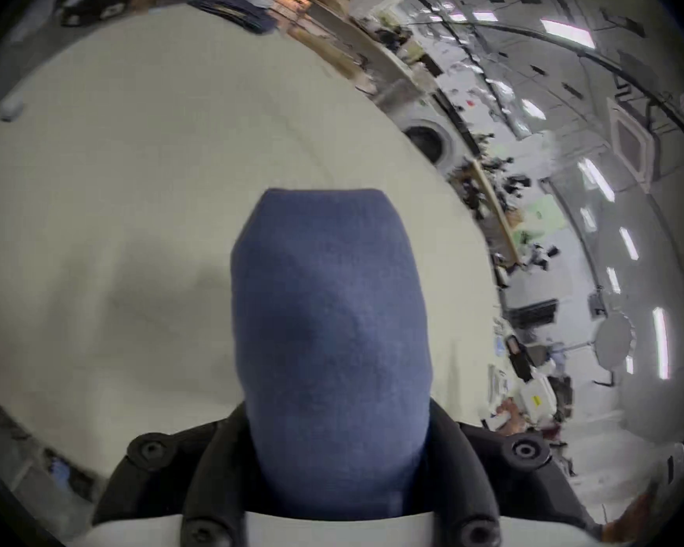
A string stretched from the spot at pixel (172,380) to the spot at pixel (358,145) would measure 0.565 metres.
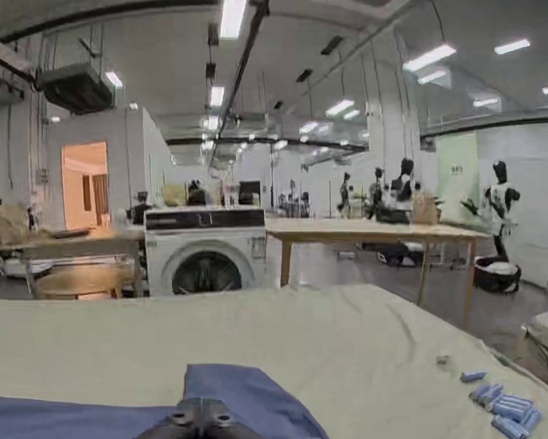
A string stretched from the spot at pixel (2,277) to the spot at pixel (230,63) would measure 7.744 metres.
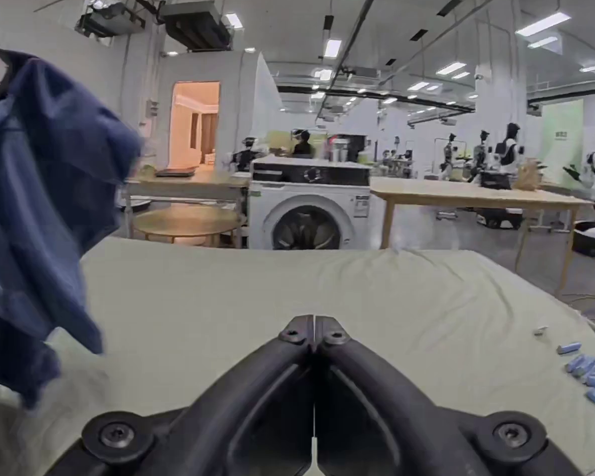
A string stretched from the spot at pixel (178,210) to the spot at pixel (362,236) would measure 1.339 metres.
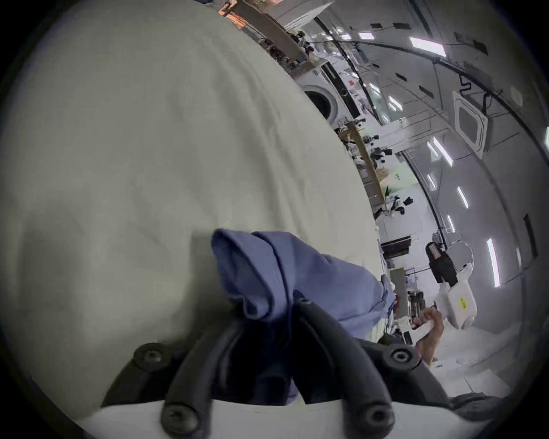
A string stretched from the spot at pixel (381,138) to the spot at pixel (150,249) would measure 7.232 metres.
